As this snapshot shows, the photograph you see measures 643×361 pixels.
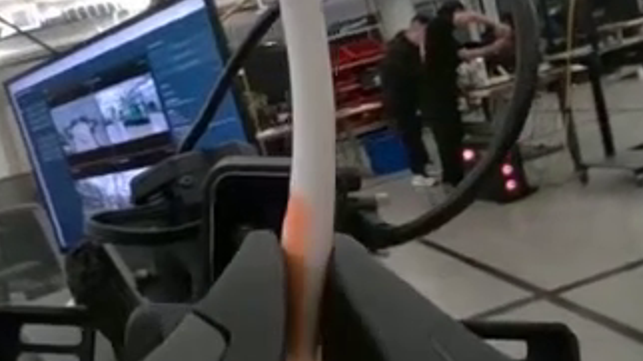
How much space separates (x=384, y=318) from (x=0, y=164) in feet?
18.15

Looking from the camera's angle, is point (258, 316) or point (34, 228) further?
point (34, 228)

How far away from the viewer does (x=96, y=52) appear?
114.8 centimetres

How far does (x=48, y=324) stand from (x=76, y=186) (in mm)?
1218

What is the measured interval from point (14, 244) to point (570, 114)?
448.8 centimetres

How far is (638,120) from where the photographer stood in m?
5.63

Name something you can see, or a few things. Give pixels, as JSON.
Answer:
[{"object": "toothbrush", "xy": [302, 148]}]

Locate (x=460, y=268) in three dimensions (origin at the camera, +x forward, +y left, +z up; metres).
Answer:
(4.099, -0.826, -0.529)

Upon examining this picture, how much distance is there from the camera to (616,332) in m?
2.97

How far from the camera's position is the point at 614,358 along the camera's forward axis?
278.1 cm

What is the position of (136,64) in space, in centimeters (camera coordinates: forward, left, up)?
(108.6, 32.1, 20.1)

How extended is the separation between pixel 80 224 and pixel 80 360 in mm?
1254

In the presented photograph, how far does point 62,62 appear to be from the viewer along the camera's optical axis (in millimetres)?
1227

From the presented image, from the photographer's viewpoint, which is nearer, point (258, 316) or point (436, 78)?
point (258, 316)

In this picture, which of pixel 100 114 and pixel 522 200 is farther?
pixel 522 200

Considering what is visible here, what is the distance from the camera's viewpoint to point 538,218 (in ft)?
15.26

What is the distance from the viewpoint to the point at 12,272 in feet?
8.75

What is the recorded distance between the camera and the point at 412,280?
4.09m
